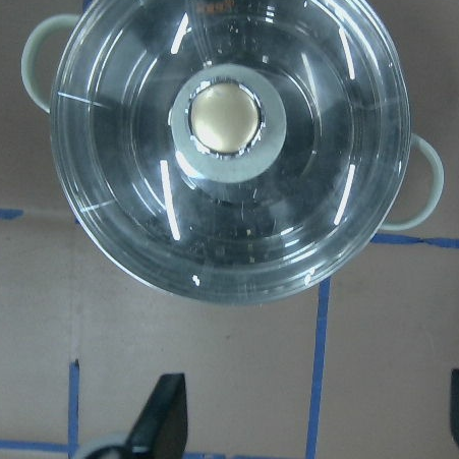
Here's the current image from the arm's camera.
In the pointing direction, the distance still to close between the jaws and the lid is 11.3 cm.
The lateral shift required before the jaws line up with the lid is 4.0 cm to the left.
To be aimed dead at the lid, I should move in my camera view up.
